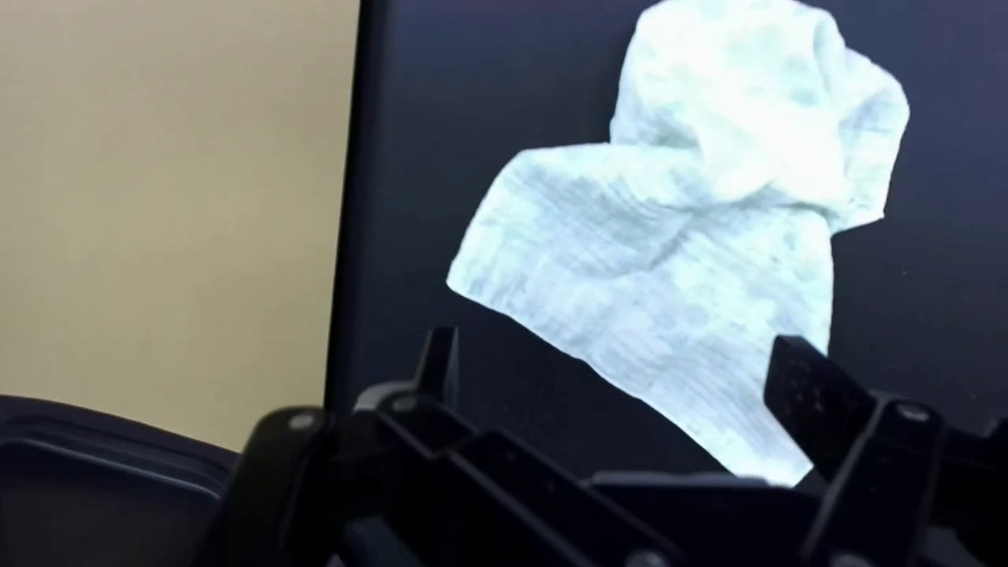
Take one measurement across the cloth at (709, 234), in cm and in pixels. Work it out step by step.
True span ≈ 22.2 cm
Endpoints: (613, 383), (840, 35)
Apparent span = √((840 − 613)² + (383 − 35)²) = 415 px
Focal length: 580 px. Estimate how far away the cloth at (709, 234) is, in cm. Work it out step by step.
Distance from the camera = focal length × true span / apparent span = 580 × 22.2 / 415 = 31.0 cm
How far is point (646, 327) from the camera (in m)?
0.35
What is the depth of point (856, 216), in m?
0.32
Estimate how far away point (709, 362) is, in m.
0.34
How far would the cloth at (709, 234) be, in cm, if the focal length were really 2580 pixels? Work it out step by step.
Distance from the camera = focal length × true span / apparent span = 2580 × 22.2 / 415 = 138.0 cm
